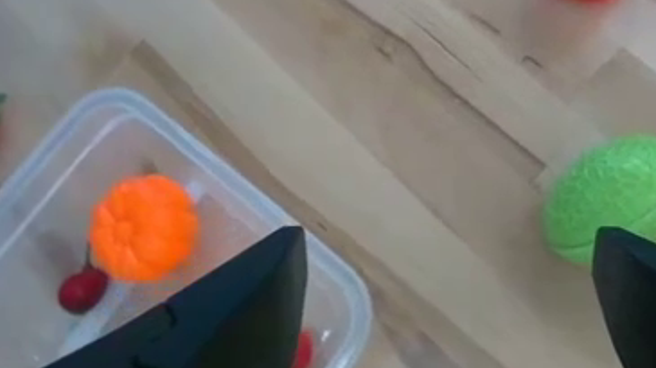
sideways move needed to align with the green fruit near (613, 196)?
76 mm to the right

Approach-axis distance from fingertips to the green fruit near (613, 196), please.
132 mm

